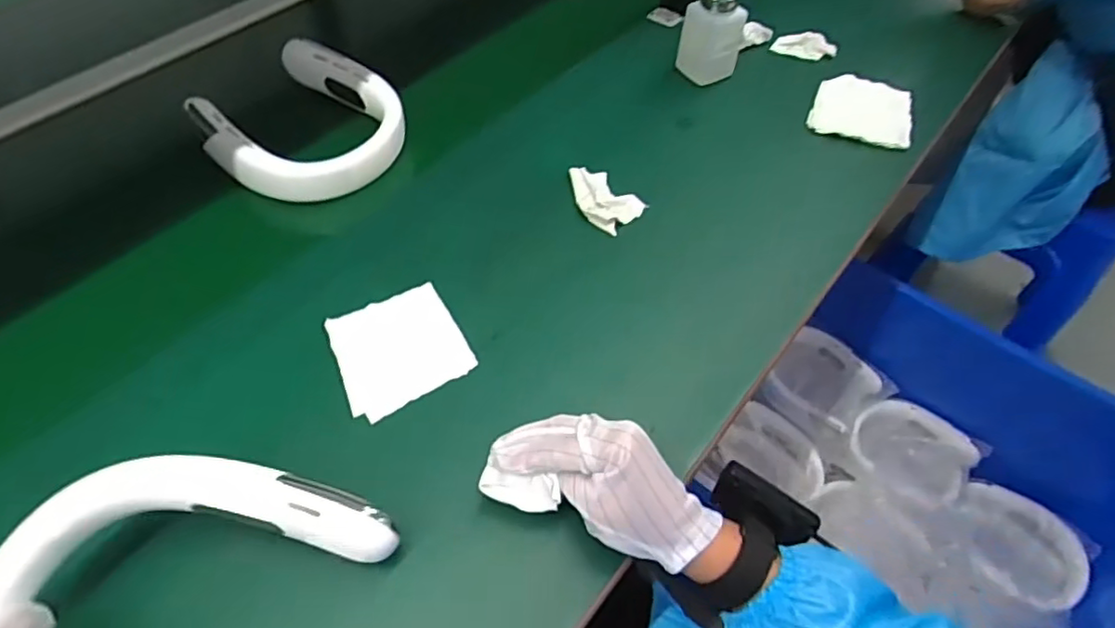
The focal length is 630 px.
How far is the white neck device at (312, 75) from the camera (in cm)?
65.6
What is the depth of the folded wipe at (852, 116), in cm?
69.0
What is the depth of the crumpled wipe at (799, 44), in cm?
77.1
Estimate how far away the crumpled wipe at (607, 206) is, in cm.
62.0
